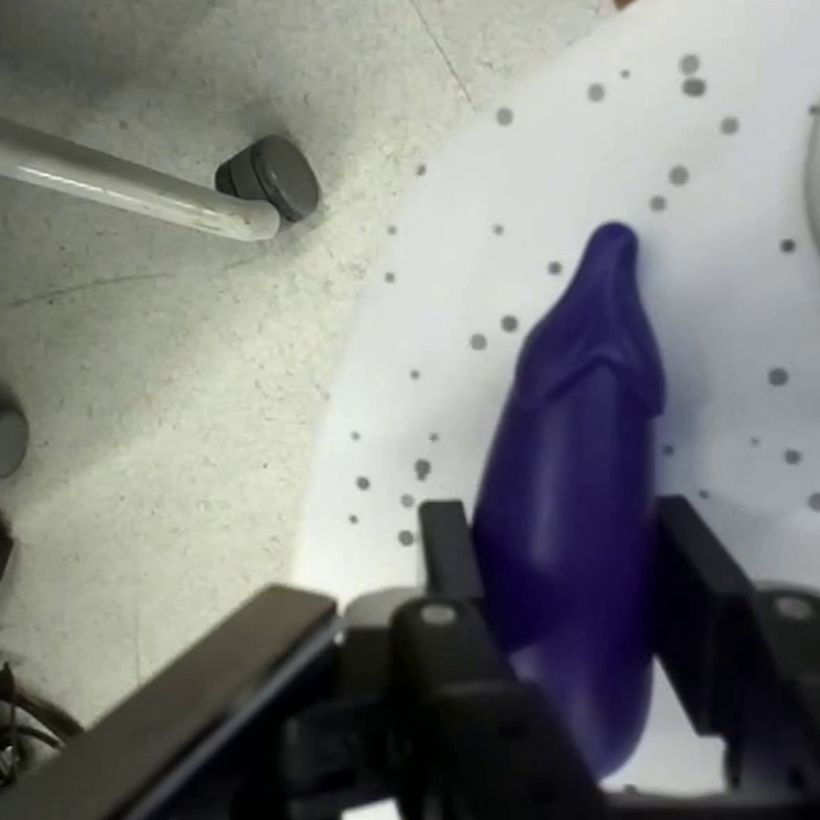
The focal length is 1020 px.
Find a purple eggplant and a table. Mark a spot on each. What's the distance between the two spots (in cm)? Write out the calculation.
Purple eggplant: pixel (573, 485), depth: about 15.0 cm
Table: pixel (741, 313), depth: about 16.4 cm
Offset in the image plane: about 4.0 cm
Depth offset = 16.4 - 15.0 = 1.4 cm
Total distance = sqrt(offset in the image plane^2 + depth offset^2) = sqrt(4.0^2 + 1.4^2) = 4.2 cm
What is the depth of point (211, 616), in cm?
87.6
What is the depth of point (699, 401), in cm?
17.0
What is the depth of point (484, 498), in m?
0.16
